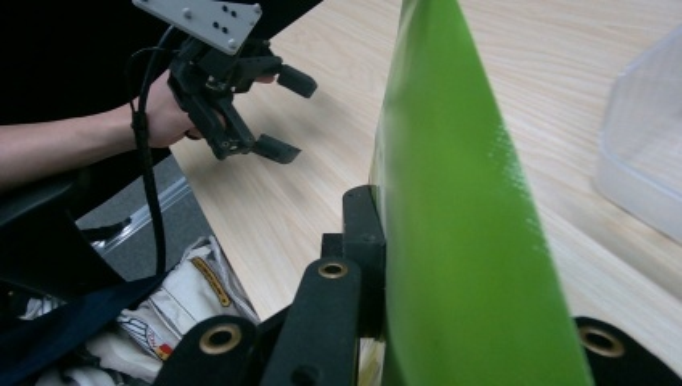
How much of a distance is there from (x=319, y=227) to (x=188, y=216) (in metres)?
1.065

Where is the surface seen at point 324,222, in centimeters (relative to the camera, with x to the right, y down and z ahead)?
(-1.5, 2.8, 32.4)

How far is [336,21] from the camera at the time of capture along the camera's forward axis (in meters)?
0.516

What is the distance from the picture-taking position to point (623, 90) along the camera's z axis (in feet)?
0.681

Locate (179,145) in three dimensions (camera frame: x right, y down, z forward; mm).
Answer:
(-215, -63, 466)

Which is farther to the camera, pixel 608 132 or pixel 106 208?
pixel 106 208

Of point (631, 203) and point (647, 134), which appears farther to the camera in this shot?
point (647, 134)

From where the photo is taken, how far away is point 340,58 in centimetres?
46.1

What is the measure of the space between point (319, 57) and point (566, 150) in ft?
1.072

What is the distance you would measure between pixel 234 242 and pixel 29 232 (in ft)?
0.726

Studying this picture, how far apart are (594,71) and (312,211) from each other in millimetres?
290

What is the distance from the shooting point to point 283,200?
1.165 ft

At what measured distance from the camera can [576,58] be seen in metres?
0.333

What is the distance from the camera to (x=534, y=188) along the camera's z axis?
0.274 m

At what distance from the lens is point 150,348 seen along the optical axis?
310 millimetres

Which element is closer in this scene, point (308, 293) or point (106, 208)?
point (308, 293)

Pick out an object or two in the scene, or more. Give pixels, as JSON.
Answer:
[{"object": "bag", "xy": [459, 217]}]

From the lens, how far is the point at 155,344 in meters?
0.304
